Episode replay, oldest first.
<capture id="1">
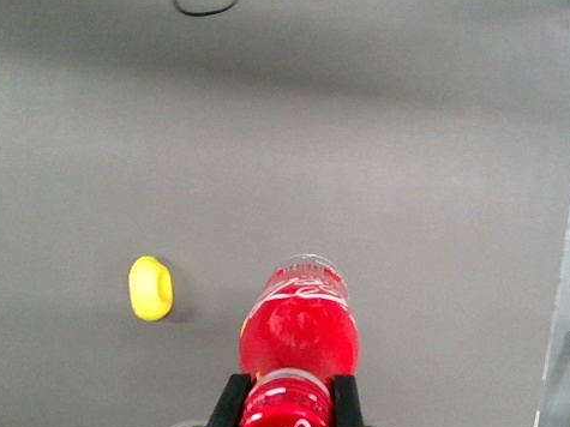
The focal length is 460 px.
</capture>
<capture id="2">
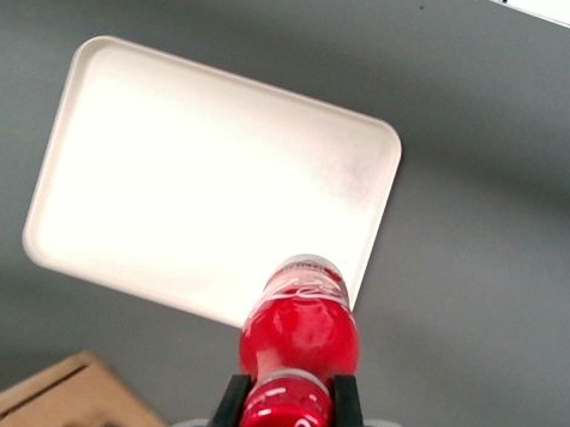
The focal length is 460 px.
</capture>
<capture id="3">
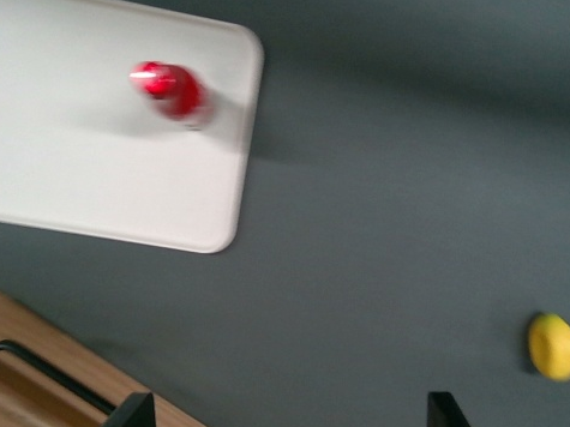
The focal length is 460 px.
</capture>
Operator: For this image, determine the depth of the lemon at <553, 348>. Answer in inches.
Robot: 21.3 inches
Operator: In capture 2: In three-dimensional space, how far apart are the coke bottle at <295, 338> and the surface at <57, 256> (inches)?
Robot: 18.3 inches
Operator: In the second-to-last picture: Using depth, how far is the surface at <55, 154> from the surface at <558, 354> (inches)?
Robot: 24.6 inches
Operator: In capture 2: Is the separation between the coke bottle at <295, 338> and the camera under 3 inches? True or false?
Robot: False
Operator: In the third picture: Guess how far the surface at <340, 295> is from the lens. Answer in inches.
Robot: 22.8 inches
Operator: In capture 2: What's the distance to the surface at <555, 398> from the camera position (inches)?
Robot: 20.0 inches
